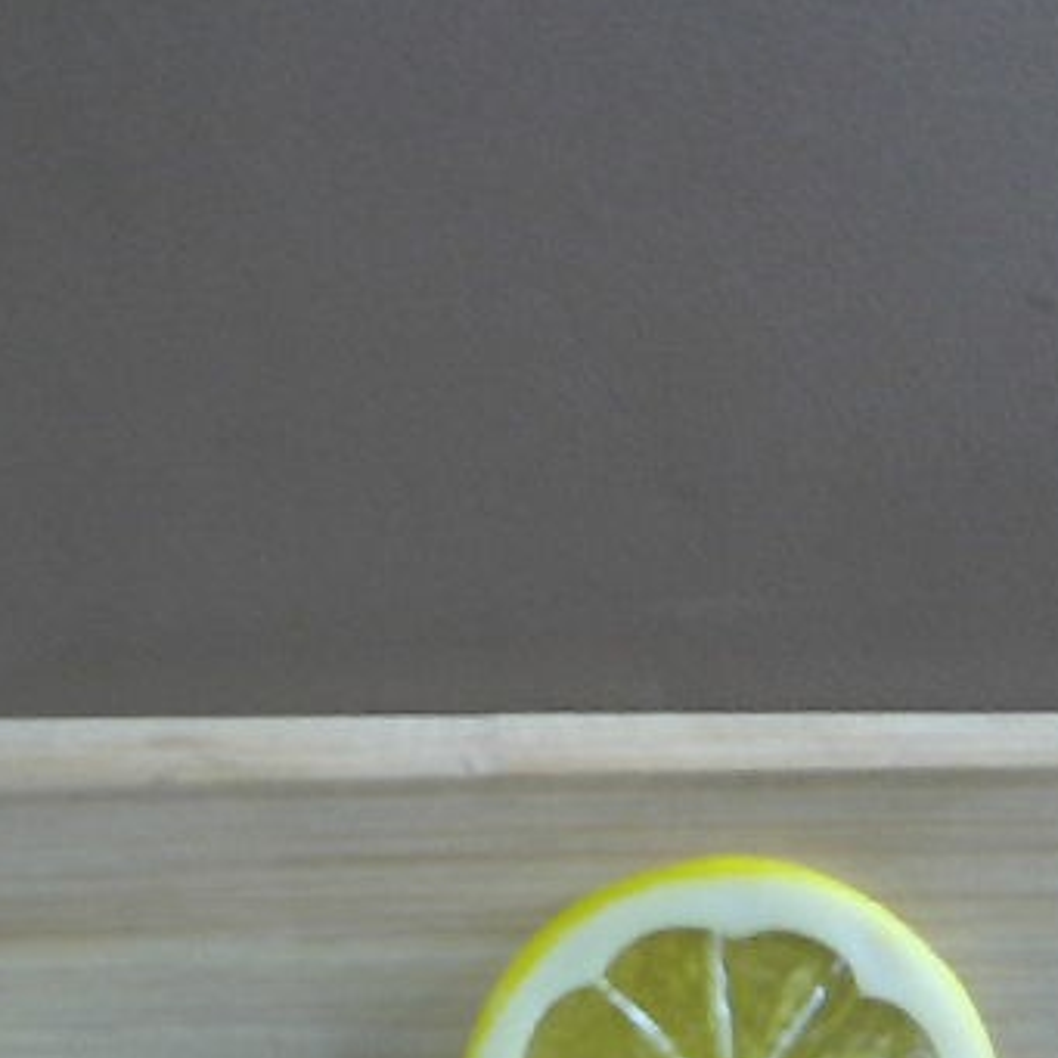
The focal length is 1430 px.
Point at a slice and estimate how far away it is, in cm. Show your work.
Location: (733, 997)
Edge pixels: (476, 1031), (981, 1031)
Size in pixels = 981 - 476 = 505 px
Actual size: about 5.2 cm
Depth = focal length * actual size / size in pixels = 1430 * 5.2 / 505 = 14.7 cm
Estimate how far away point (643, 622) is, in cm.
16.8
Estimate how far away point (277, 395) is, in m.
0.164
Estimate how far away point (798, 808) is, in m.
0.154
